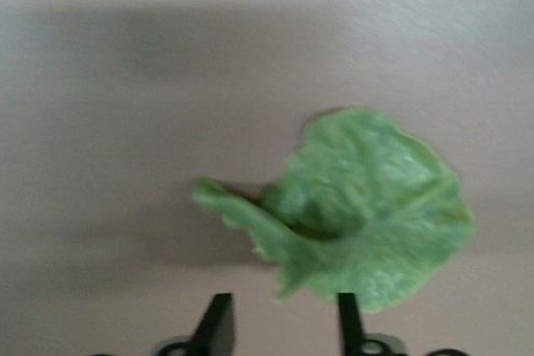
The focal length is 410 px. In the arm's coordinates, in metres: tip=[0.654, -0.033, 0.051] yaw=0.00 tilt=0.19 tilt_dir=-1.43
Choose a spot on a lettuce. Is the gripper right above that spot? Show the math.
Lettuce: pixel (363, 225)
Where the gripper would land: (287, 255)
Error right in the image ~ 0.039 m
Error up in the image ~ 0.013 m
Image right, in the arm's axes = (cos(yaw), sin(yaw)) = (cos(0.00), sin(0.00)) = (1.000, 0.000)
Image up, in the arm's axes = (-sin(yaw), cos(yaw)) = (0.000, 1.000)
Move = error right * image right + error up * image up = 0.039 * (1.000, 0.000) + 0.013 * (0.000, 1.000) = (0.039, 0.013) m
Goal = tip + move = (0.654, -0.033) + (0.039, 0.013) = (0.693, -0.020) m
Length of the move = sqrt(0.039**2 + 0.013**2) = 0.041 m
Lined up (within 0.02 m)? 0.041 >= 0.02, so no
